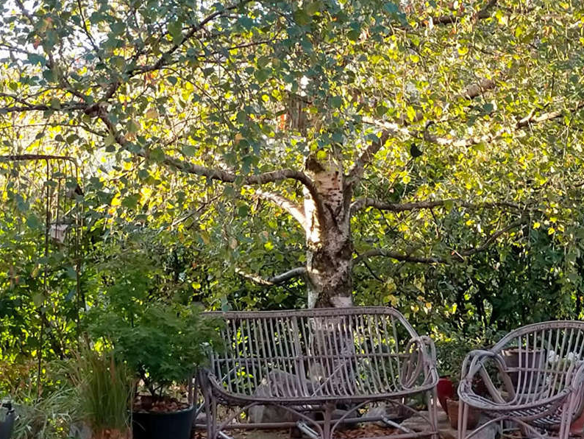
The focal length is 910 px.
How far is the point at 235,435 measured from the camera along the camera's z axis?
5.61 meters

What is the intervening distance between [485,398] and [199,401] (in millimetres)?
1669

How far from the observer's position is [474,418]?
17.6 feet

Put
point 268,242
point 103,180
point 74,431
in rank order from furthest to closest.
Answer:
1. point 268,242
2. point 103,180
3. point 74,431

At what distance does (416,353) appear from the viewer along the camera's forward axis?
17.7 feet

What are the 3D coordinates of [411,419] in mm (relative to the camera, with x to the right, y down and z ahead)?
(776, 1297, 5936)

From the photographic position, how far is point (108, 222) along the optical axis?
5.46 metres

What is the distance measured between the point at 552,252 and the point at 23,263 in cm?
354

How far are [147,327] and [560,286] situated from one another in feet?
10.8

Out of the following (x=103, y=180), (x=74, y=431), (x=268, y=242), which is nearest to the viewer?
(x=74, y=431)

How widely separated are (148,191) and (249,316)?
959 mm

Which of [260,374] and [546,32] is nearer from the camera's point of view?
[546,32]

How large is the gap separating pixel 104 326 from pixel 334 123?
1642mm

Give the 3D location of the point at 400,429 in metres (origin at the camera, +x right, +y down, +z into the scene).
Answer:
(0.65, 1.25, 5.45)

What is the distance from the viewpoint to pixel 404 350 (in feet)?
20.6

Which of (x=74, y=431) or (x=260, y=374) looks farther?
(x=260, y=374)

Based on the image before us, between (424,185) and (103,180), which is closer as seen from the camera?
(103,180)

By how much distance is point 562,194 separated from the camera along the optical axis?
5274 mm

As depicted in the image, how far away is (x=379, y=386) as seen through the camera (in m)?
5.35

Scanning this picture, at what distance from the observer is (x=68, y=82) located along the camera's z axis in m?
3.16

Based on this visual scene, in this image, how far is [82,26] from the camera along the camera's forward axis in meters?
3.29

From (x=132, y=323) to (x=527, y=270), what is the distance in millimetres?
3169

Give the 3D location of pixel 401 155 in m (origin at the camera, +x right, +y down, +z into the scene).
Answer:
(0.70, -0.41, 5.83)
